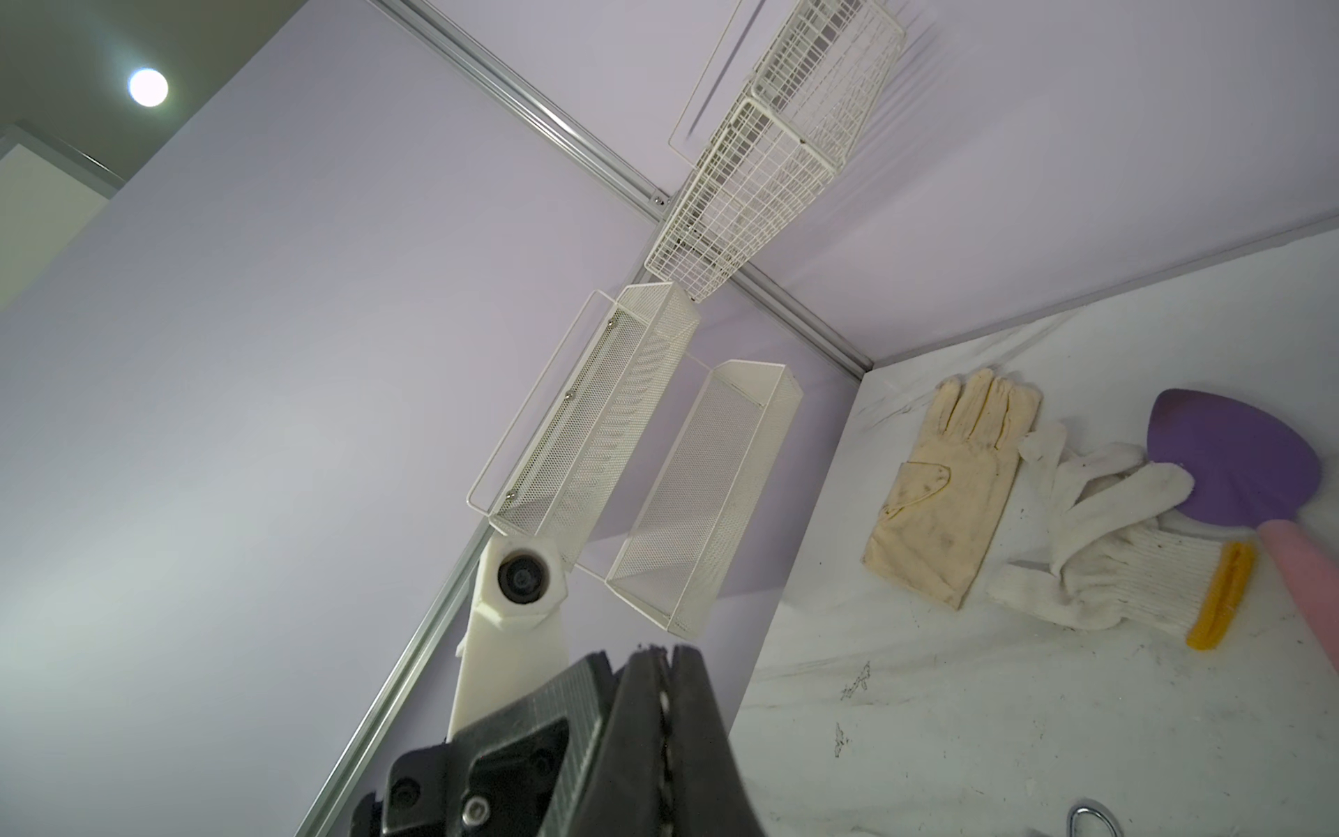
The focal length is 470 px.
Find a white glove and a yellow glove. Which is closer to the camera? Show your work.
White glove: pixel (1127, 570), depth ~ 33.2 cm
Yellow glove: pixel (941, 513), depth ~ 49.7 cm
Depths: 33.2 < 49.7
Closer: white glove
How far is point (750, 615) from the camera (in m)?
0.689
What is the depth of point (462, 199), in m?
0.641
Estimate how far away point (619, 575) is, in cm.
61.9
